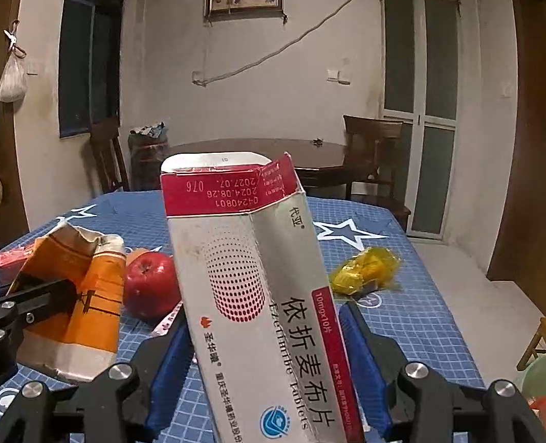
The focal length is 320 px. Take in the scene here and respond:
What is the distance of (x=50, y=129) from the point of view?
4.580ft

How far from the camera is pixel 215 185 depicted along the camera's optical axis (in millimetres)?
118

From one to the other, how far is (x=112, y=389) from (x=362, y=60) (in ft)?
7.771

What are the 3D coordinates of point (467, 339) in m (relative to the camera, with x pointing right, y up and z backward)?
(0.938, -0.556, -1.220)

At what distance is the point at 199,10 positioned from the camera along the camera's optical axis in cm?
199.8

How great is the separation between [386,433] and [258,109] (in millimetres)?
2332

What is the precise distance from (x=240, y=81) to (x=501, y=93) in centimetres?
188.2

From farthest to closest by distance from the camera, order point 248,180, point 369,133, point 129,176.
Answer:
point 129,176 → point 369,133 → point 248,180

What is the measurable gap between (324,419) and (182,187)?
9.6cm

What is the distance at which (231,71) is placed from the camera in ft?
7.047

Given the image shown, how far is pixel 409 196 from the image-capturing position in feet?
7.638

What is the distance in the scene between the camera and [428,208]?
232.9 centimetres

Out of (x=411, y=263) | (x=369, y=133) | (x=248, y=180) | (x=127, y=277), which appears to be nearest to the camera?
(x=248, y=180)

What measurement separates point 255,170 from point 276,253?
0.118ft

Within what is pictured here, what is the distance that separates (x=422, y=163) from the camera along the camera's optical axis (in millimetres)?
2217

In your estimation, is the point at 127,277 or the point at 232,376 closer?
the point at 232,376

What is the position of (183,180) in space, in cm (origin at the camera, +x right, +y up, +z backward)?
(-3.3, 1.5, -11.4)

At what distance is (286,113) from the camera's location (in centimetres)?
219.2

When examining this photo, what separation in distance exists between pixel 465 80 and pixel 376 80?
729mm

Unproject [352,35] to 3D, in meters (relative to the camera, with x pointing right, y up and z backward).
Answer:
(0.567, 1.352, -1.930)

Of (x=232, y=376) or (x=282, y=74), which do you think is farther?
(x=282, y=74)

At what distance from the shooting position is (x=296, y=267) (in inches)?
4.34
